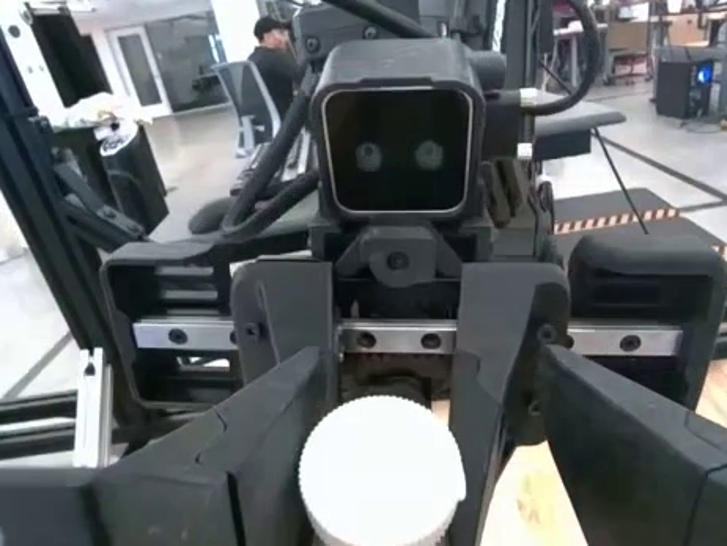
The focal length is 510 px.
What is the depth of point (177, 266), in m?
0.163
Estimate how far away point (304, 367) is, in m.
0.092
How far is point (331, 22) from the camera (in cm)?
18.3
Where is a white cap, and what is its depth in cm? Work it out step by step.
Position in the image: (383, 472)
Edge pixels: (299, 479), (463, 479)
Size in the image = 463 − 299 = 164 px
True size ≈ 2.5 cm
Distance from the camera = focal length × true size / size in the image = 510 × 2.5 / 164 = 7.8 cm
